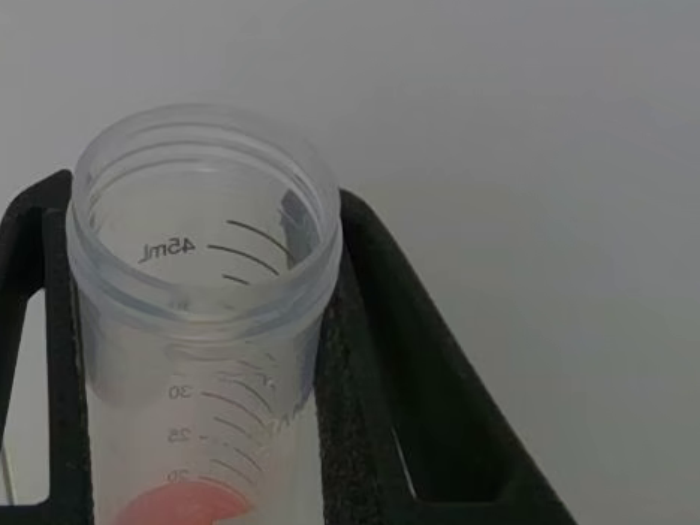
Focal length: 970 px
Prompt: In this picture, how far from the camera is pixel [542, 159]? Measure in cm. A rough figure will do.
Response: 34 cm.

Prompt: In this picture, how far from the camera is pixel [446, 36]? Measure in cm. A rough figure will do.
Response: 31 cm.

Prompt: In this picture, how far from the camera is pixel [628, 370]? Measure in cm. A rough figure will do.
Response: 41 cm.

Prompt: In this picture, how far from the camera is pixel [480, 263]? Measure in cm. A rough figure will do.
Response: 36 cm.

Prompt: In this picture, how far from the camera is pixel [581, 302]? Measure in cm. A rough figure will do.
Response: 39 cm.

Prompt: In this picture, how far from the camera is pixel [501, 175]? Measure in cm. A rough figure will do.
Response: 34 cm.

